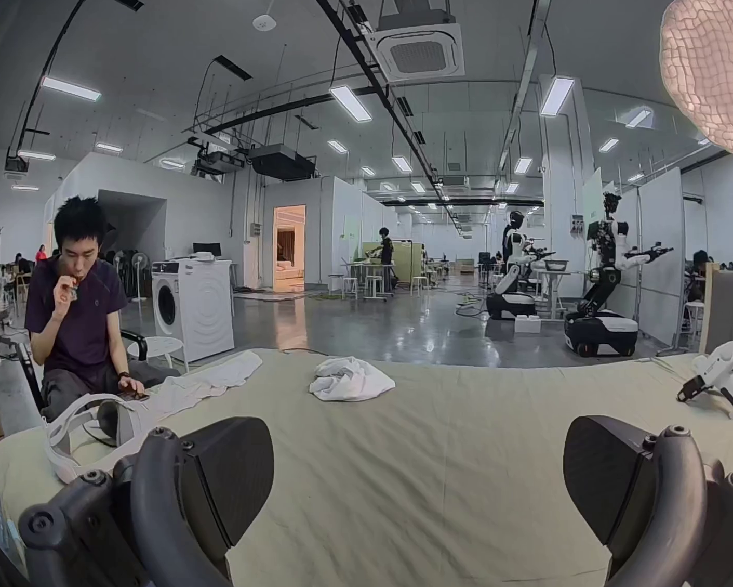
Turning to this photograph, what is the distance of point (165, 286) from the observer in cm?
224.6

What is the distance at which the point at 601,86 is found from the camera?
151.57 inches

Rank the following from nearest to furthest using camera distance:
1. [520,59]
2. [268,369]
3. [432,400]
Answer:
[432,400], [268,369], [520,59]

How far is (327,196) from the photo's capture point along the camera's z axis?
281.28 inches

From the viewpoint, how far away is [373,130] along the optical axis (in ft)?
22.484

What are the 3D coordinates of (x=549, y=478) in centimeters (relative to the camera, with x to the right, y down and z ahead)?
(29.7, 32.8, 37.5)

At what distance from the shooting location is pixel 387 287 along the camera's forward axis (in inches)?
262.84

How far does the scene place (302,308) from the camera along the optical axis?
5298 mm

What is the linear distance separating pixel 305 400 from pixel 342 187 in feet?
23.493

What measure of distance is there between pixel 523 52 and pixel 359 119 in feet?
11.255

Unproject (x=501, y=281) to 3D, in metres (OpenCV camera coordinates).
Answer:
(1.923, -0.170, 3.903)

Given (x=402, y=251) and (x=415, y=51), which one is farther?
(x=402, y=251)

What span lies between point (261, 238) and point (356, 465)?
25.996ft

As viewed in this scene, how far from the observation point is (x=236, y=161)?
22.308ft

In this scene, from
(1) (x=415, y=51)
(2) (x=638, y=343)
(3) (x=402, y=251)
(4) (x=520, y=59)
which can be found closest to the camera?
(2) (x=638, y=343)

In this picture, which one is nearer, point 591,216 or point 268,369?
point 268,369

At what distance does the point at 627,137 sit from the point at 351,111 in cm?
671.9

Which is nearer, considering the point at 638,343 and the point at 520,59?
the point at 638,343

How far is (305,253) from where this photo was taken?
7.481 metres

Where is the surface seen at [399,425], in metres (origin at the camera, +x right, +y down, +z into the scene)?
(0.068, 0.303, 0.631)

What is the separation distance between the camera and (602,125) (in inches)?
176.69

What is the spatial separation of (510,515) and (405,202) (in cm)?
752.3

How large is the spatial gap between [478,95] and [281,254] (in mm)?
6397
